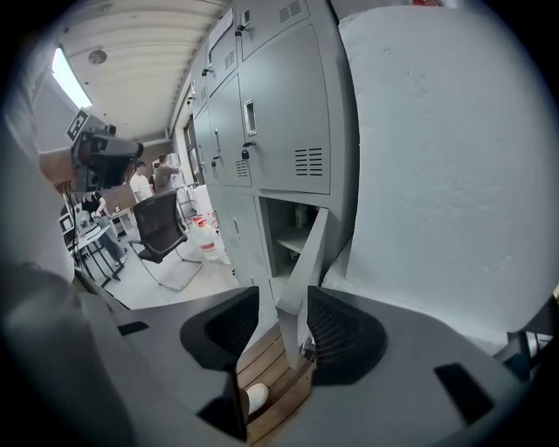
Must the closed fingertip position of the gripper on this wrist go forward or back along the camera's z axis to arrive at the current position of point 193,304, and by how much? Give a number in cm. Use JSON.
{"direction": "back", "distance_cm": 4.9}

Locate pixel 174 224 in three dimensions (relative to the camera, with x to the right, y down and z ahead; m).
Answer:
(-1.166, 0.020, 1.232)

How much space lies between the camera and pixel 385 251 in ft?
0.602

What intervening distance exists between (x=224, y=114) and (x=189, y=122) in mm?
3822

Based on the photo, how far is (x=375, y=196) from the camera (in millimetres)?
170

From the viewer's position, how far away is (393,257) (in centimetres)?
17.6

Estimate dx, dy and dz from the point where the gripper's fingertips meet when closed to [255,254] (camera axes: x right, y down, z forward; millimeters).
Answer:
(-121, 112, 569)

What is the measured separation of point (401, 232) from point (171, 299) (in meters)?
1.847

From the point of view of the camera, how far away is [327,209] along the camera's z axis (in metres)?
0.295

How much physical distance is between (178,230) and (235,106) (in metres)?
1.422

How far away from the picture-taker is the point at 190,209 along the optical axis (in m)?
3.463

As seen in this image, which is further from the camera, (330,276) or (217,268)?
(217,268)

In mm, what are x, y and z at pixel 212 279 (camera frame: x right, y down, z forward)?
(-756, 641, 1327)

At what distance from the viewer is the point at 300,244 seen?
0.536m

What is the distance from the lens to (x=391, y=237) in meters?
0.170

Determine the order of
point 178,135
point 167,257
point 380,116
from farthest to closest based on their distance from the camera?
1. point 178,135
2. point 167,257
3. point 380,116

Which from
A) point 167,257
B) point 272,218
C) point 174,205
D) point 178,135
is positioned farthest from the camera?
point 178,135

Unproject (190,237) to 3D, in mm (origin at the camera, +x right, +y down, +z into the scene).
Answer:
(-1668, 263, 2197)

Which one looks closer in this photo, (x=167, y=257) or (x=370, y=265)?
(x=370, y=265)

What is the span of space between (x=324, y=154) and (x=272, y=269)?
544 mm

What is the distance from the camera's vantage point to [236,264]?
3.362 feet

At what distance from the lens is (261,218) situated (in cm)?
50.2

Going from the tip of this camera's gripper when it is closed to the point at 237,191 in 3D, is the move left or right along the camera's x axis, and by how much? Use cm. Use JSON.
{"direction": "left", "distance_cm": 18.1}

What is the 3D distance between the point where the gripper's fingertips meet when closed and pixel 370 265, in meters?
0.206

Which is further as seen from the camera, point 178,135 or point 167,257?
point 178,135

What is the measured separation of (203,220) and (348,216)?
160.7cm

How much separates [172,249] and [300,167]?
1.491m
